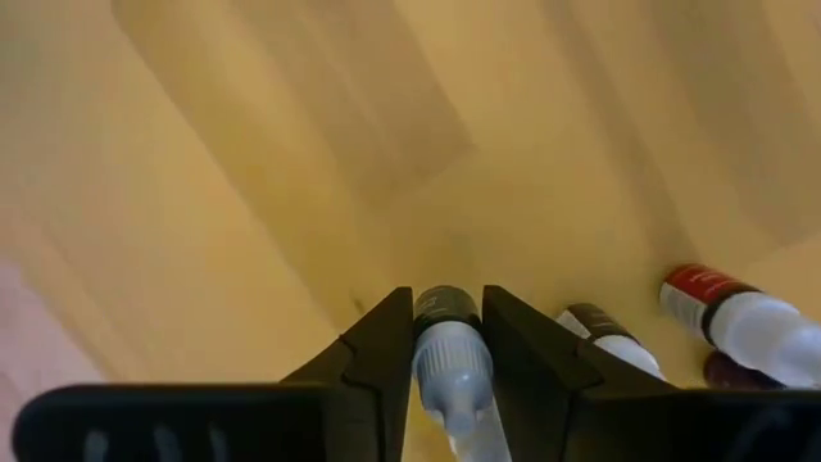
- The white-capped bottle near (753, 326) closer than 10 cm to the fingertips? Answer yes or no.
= yes
